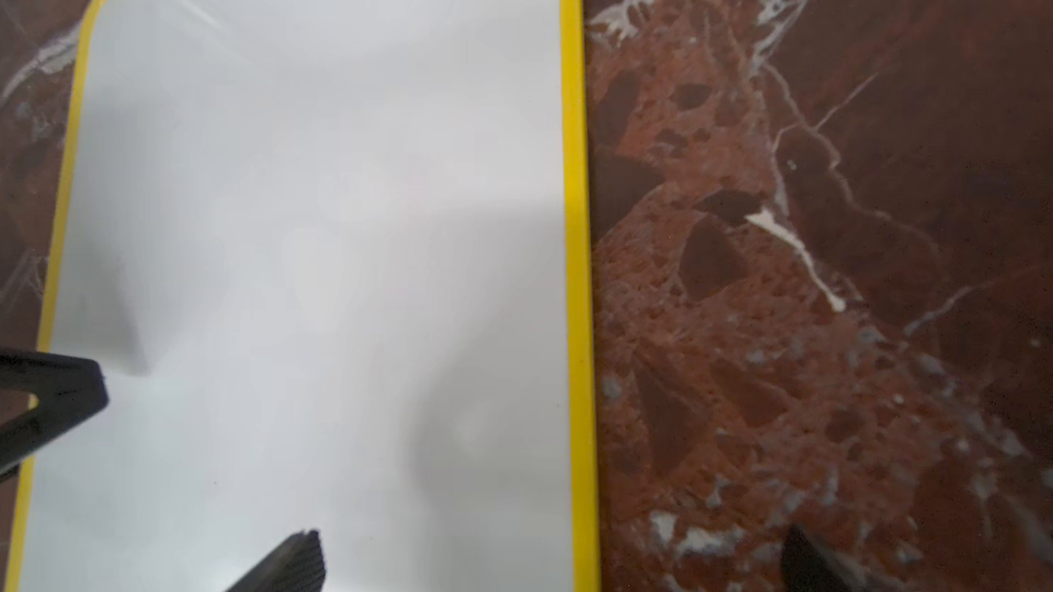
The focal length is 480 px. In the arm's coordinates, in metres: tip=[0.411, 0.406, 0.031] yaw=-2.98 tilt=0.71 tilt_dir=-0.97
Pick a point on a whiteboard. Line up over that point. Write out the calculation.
Whiteboard: pixel (327, 227)
Where the gripper would land: (576, 532)
Offset right in the image ≈ -0.079 m
Offset up in the image ≈ 0.075 m
Image right, in the arm's axes = (cos(yaw), sin(yaw)) = (cos(-2.98), sin(-2.98)) = (-0.987, -0.161)
Image up, in the arm's axes = (-sin(yaw), cos(yaw)) = (0.161, -0.987)
Move = offset right · image right + offset up · image up = -0.079 · (-0.987, -0.161) + 0.075 · (0.161, -0.987) = (0.090, -0.061) m
New position = tip + move = (0.411, 0.406) + (0.090, -0.061) = (0.501, 0.345) m
Distance to move = √(0.090² + (-0.061)²) = 0.109 m
Already lined up (within 0.02 m)? 0.109 ≥ 0.02, so no
